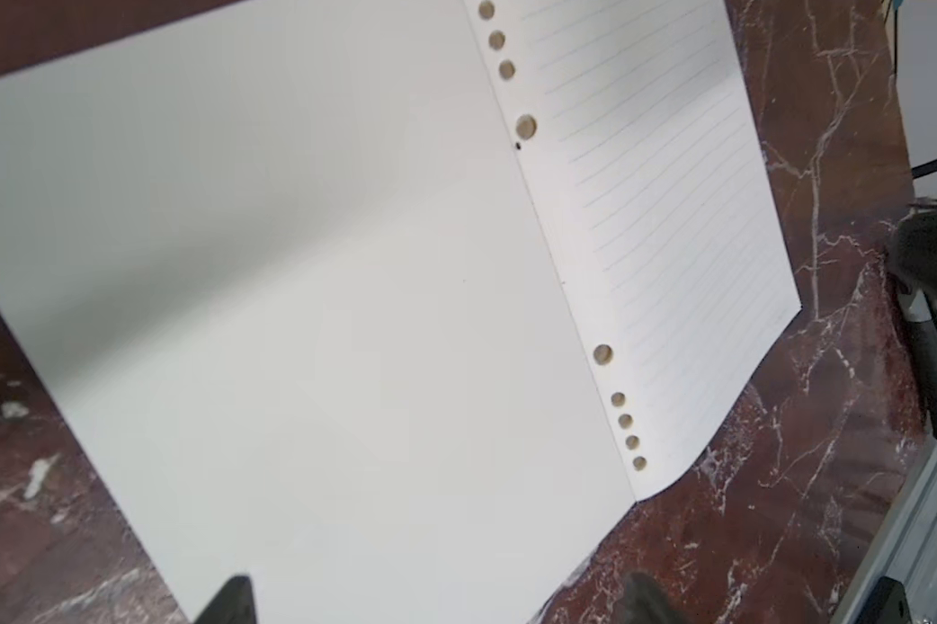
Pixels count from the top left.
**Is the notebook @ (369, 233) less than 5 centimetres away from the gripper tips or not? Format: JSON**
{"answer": false}

